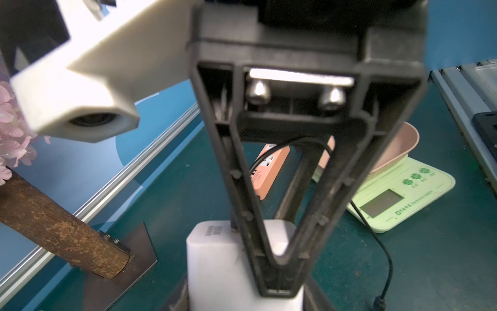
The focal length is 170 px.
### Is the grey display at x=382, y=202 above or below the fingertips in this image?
Above

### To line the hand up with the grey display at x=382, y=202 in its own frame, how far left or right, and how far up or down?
Right by 19 cm and down by 6 cm

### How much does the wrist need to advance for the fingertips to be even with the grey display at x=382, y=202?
13 cm

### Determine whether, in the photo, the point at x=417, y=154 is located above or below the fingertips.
Above

